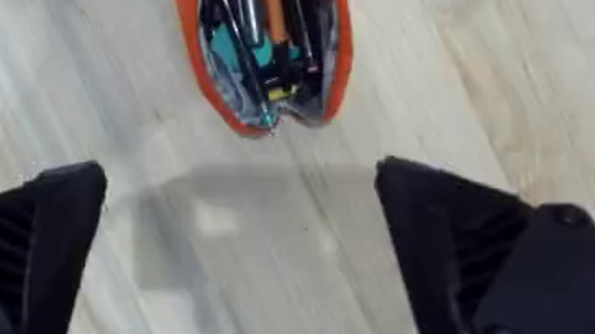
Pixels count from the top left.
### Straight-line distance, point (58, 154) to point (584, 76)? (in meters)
0.388

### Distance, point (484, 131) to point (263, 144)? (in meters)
0.162

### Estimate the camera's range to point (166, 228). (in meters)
0.431

